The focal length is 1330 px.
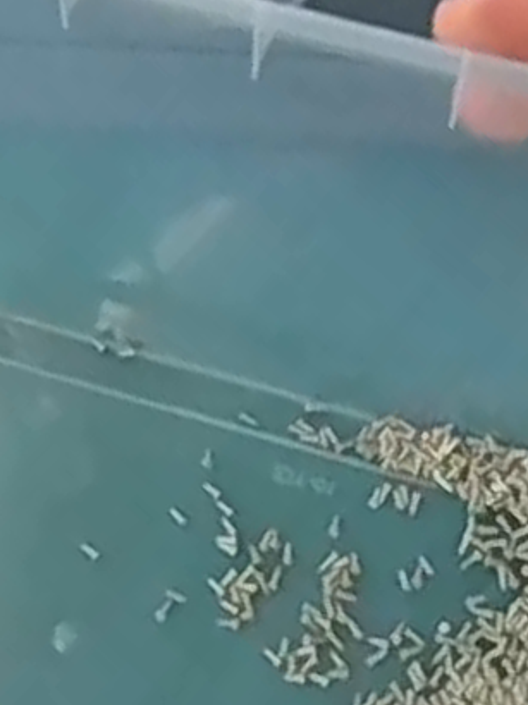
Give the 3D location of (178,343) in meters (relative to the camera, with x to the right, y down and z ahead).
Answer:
(-0.019, -0.002, 0.297)

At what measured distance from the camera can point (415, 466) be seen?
27.8 centimetres

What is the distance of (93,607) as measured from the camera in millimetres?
269

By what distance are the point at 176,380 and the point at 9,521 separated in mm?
46

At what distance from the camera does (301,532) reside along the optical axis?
27.3 centimetres

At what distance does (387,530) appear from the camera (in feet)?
0.89

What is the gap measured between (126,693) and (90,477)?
45 mm

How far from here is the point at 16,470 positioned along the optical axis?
0.921 ft

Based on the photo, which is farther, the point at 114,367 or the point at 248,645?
the point at 114,367

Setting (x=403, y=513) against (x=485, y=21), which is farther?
(x=403, y=513)

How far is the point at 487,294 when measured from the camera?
290mm

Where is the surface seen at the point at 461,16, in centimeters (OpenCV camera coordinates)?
(2.9, -4.9, 19.1)

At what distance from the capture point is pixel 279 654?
0.26 meters

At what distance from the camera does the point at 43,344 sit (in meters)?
0.29

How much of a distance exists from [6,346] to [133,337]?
0.091 ft

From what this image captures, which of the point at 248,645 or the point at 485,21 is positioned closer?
the point at 485,21

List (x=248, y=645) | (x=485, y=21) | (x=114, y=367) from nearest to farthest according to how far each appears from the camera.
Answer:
(x=485, y=21), (x=248, y=645), (x=114, y=367)

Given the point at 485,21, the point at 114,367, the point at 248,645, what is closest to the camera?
the point at 485,21

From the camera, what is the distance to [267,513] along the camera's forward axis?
0.28m

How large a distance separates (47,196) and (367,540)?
10.9 cm

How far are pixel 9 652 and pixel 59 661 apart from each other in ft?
0.03

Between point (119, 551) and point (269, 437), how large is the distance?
0.128 ft

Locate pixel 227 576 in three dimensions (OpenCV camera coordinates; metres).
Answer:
(-0.007, 0.045, 0.270)
